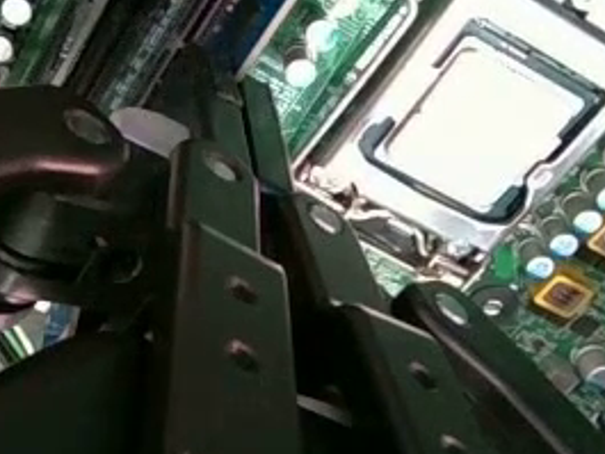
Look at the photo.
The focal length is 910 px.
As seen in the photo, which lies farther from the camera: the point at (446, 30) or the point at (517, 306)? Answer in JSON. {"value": "point at (517, 306)"}
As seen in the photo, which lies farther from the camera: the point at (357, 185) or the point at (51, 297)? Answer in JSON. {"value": "point at (357, 185)"}
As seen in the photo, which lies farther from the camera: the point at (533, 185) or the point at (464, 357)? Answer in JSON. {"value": "point at (533, 185)"}
